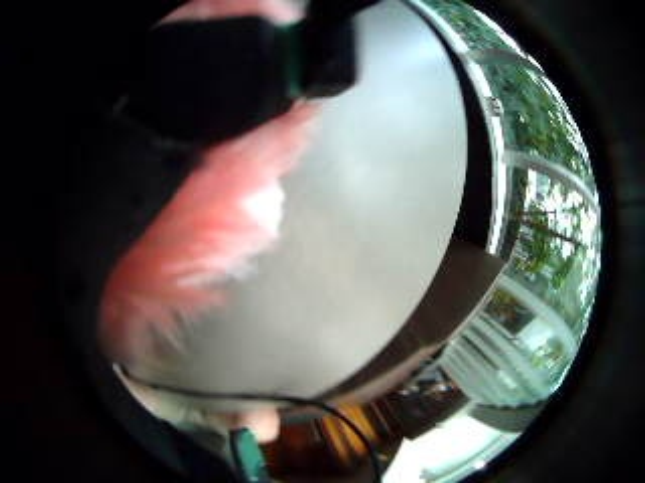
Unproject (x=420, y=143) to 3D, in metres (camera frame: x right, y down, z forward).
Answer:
(0.053, -0.051, 0.070)

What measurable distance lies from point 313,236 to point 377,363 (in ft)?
2.251

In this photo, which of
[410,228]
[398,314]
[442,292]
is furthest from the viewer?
[442,292]

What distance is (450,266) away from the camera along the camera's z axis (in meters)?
0.660

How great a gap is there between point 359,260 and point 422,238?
4.6 centimetres

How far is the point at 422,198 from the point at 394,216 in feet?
0.075

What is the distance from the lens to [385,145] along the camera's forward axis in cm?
6.4

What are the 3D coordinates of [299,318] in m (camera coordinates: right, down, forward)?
(-0.016, 0.050, 0.080)

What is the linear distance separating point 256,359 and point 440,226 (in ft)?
0.517

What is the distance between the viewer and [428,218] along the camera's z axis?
0.279 ft

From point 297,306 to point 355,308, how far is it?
0.128 ft

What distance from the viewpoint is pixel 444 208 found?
0.087 m

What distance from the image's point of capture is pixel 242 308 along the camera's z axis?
0.066 m

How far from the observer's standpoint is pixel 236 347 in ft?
0.235

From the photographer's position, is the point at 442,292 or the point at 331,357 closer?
the point at 331,357

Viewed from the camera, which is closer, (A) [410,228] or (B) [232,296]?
(B) [232,296]

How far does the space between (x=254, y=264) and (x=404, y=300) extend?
0.107 meters

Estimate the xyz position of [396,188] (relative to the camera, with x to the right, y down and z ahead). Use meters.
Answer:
(0.036, -0.023, 0.074)

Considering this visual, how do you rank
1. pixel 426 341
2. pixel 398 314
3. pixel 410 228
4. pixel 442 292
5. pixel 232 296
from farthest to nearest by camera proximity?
pixel 442 292, pixel 426 341, pixel 398 314, pixel 410 228, pixel 232 296

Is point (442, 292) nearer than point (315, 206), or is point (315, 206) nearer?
point (315, 206)

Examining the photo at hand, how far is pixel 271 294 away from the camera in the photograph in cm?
6.9

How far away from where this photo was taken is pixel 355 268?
0.082m

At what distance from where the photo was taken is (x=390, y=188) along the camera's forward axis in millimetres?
73
